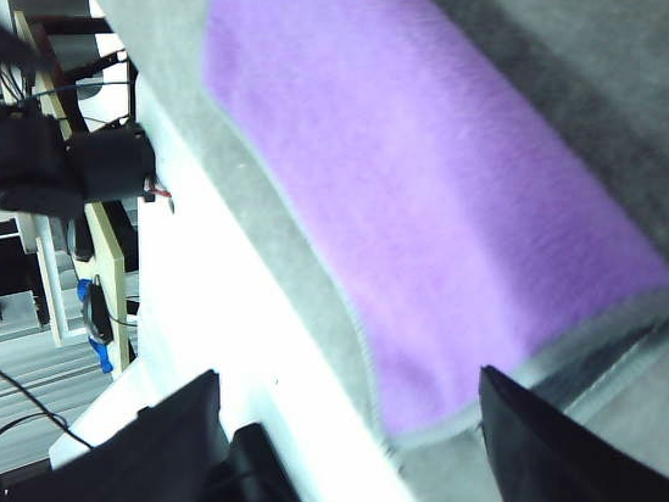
Question: Can you tell how far the point at (x=307, y=353) is from the camera?
Answer: 29.8 centimetres

Question: If I'm looking through this camera, how far away is the point at (x=126, y=190)?
Answer: 48.6 centimetres

Question: Could you check which is nearer to the camera, the point at (x=450, y=358) or the point at (x=511, y=150)?
Answer: The point at (x=511, y=150)

Question: Where along the depth axis is the point at (x=533, y=420), counting from the camera?
Answer: 9.7 centimetres

Question: Find the distance between the point at (x=460, y=423) and the camera.
Answer: 17.2 centimetres

Question: I want to know how far the point at (x=379, y=492) is from the camera.
Answer: 26.1 centimetres

